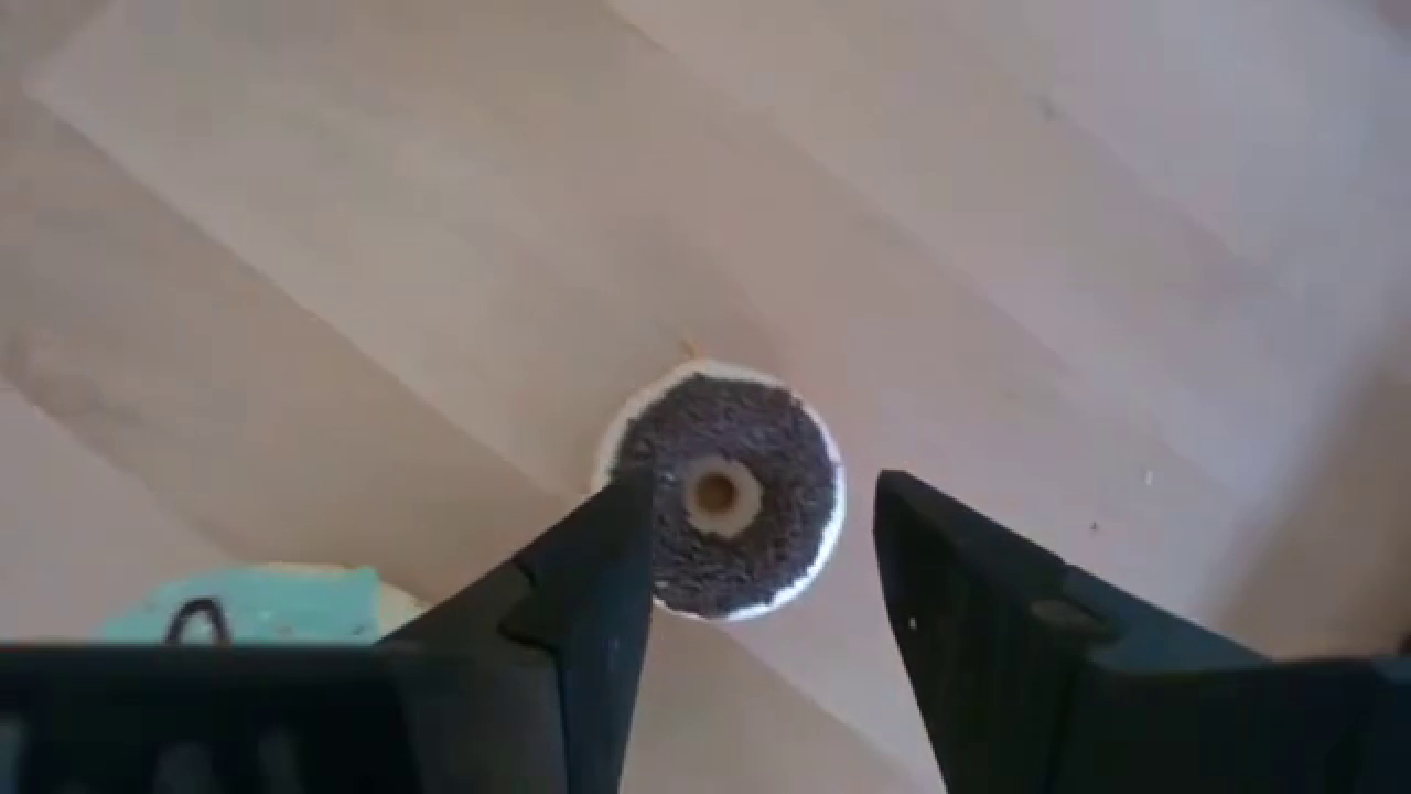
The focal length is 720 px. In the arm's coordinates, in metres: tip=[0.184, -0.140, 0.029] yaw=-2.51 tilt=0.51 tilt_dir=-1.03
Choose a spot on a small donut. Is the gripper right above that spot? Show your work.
Small donut: at (717, 428)
Where the gripper would land: (756, 513)
Offset right in the image ~ -0.007 m
Offset up in the image ~ 0.015 m
Image right, in the arm's axes = (cos(yaw), sin(yaw)) = (cos(-2.51), sin(-2.51)) = (-0.807, -0.590)
Image up, in the arm's axes = (-sin(yaw), cos(yaw)) = (0.590, -0.807)
Move = offset right * image right + offset up * image up = -0.007 * (-0.807, -0.590) + 0.015 * (0.590, -0.807) = (0.014, -0.008) m
Target = tip + move = (0.184, -0.140) + (0.014, -0.008) = (0.198, -0.148) m
Distance to move = sqrt(0.014**2 + (-0.008)**2) = 0.016 m
Lined up (within 0.02 m)? 0.016 < 0.02, so yes
